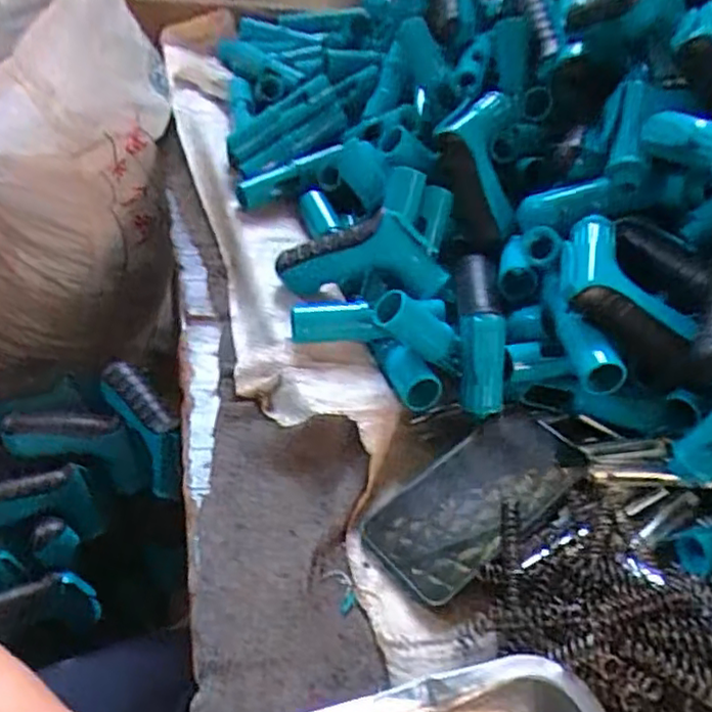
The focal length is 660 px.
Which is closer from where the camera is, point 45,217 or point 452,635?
point 452,635

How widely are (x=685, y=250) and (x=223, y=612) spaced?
0.40 m

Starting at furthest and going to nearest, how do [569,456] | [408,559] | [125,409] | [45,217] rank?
[45,217], [125,409], [569,456], [408,559]

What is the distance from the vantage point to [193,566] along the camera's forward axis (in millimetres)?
408

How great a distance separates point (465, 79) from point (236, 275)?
0.29 metres

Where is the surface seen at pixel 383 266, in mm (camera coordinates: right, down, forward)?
(22, -74, 549)

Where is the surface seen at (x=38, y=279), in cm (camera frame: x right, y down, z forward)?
(-40.5, -9.7, 84.6)

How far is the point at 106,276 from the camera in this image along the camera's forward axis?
0.81 meters

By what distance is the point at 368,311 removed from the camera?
1.644ft

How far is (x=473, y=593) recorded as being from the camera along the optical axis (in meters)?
0.41

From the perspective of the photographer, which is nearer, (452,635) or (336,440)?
(452,635)

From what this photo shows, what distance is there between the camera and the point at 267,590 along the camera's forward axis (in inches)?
15.86

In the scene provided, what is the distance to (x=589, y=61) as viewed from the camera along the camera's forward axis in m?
0.56

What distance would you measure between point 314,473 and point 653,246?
304mm

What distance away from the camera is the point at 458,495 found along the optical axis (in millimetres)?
452

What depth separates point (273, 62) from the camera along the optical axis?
0.84 metres

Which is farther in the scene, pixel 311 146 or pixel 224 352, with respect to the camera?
pixel 311 146

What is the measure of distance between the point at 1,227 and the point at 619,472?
0.74 metres

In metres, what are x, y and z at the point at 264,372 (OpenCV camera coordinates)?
(-0.070, 0.013, 0.505)

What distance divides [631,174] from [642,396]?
0.538 feet

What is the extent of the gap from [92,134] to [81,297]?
0.782ft

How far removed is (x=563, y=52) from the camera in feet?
1.87

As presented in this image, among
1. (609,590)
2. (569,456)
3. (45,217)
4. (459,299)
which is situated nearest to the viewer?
(609,590)
